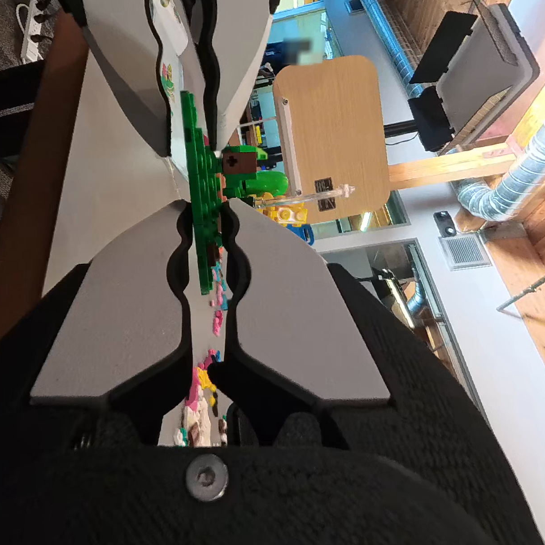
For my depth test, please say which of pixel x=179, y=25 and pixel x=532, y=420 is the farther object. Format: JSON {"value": "pixel x=532, y=420"}
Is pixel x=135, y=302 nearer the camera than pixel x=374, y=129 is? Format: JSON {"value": true}
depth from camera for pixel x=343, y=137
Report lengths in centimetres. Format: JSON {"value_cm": 79.6}
